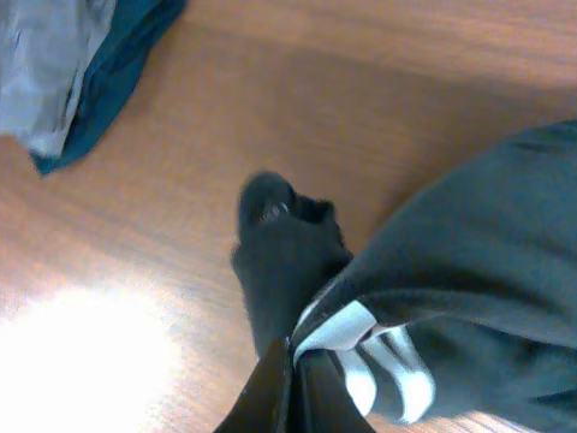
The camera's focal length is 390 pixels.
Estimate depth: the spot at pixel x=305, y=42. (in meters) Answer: 0.395
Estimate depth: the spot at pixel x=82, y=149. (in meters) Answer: 0.450
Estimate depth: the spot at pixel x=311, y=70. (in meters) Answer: 0.389
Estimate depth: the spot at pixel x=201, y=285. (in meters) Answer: 0.399
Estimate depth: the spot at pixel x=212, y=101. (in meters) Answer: 0.420
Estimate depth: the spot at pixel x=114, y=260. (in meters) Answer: 0.434
